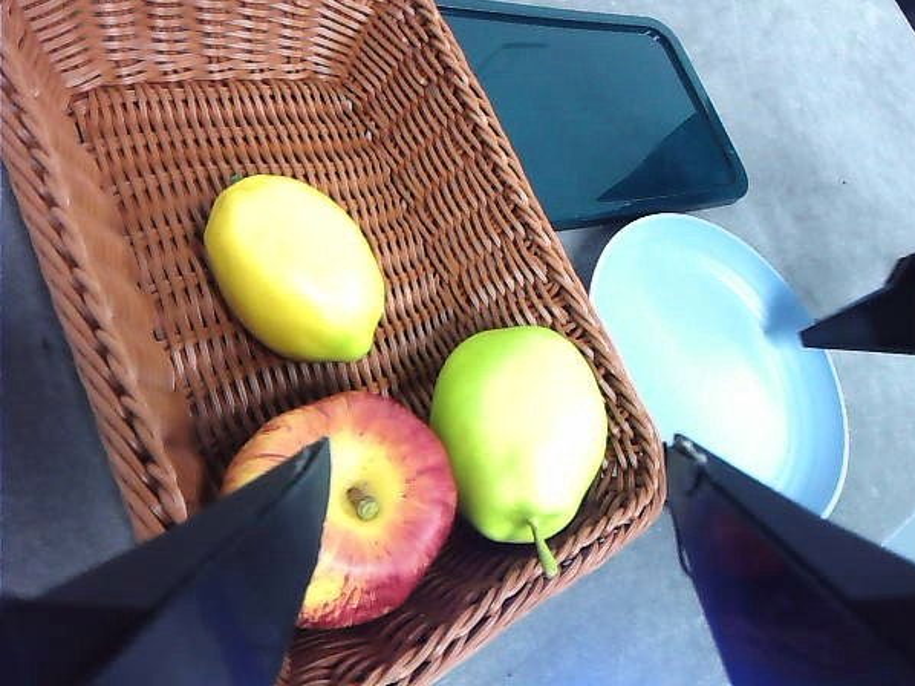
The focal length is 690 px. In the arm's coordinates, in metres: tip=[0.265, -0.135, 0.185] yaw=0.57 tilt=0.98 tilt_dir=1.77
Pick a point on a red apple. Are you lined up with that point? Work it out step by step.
Red apple: at (360, 501)
Spot straight below the gripper: (283, 612)
Offset right in the image ≈ 0.004 m
Offset up in the image ≈ 0.023 m
Image right, in the arm's axes = (cos(yaw), sin(yaw)) = (cos(0.57), sin(0.57)) = (0.842, 0.540)
Image up, in the arm's axes = (-sin(yaw), cos(yaw)) = (-0.540, 0.842)
Move = offset right × image right + offset up × image up = 0.004 × (0.842, 0.540) + 0.023 × (-0.540, 0.842) = (-0.009, 0.022) m
New position = tip + move = (0.265, -0.135) + (-0.009, 0.022) = (0.256, -0.113) m
Distance to move = √((-0.009)² + 0.022²) = 0.024 m
Lined up (within 0.02 m)? 0.024 ≥ 0.02, so no
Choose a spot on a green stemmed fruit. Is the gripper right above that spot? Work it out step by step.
Green stemmed fruit: at (522, 426)
Spot straight below the gripper: (283, 612)
Offset right in the image ≈ 0.058 m
Offset up in the image ≈ 0.055 m
Image right, in the arm's axes = (cos(yaw), sin(yaw)) = (cos(0.57), sin(0.57)) = (0.842, 0.540)
Image up, in the arm's axes = (-sin(yaw), cos(yaw)) = (-0.540, 0.842)
Move = offset right × image right + offset up × image up = 0.058 × (0.842, 0.540) + 0.055 × (-0.540, 0.842) = (0.019, 0.078) m
New position = tip + move = (0.265, -0.135) + (0.019, 0.078) = (0.284, -0.057) m
Distance to move = √(0.019² + 0.078²) = 0.080 m
Lined up (within 0.02 m)? 0.080 ≥ 0.02, so no
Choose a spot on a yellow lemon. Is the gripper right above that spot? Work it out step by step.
Yellow lemon: at (296, 265)
Spot straight below the gripper: (283, 612)
Offset right in the image ≈ -0.025 m
Offset up in the image ≈ 0.109 m
Image right, in the arm's axes = (cos(yaw), sin(yaw)) = (cos(0.57), sin(0.57)) = (0.842, 0.540)
Image up, in the arm's axes = (-sin(yaw), cos(yaw)) = (-0.540, 0.842)
Move = offset right × image right + offset up × image up = -0.025 × (0.842, 0.540) + 0.109 × (-0.540, 0.842) = (-0.080, 0.078) m
New position = tip + move = (0.265, -0.135) + (-0.080, 0.078) = (0.185, -0.057) m
Distance to move = √((-0.080)² + 0.078²) = 0.112 m
Lined up (within 0.02 m)? 0.112 ≥ 0.02, so no
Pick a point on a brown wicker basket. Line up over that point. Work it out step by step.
Brown wicker basket: at (459, 228)
Spot straight below the gripper: (283, 612)
Offset right in the image ≈ 0.051 m
Offset up in the image ≈ 0.170 m
Image right, in the arm's axes = (cos(yaw), sin(yaw)) = (cos(0.57), sin(0.57)) = (0.842, 0.540)
Image up, in the arm's axes = (-sin(yaw), cos(yaw)) = (-0.540, 0.842)
Move = offset right × image right + offset up × image up = 0.051 × (0.842, 0.540) + 0.170 × (-0.540, 0.842) = (-0.049, 0.171) m
New position = tip + move = (0.265, -0.135) + (-0.049, 0.171) = (0.216, 0.036) m
Distance to move = √((-0.049)² + 0.171²) = 0.178 m
Lined up to begin with (within 0.02 m)? 0.178 ≥ 0.02, so no
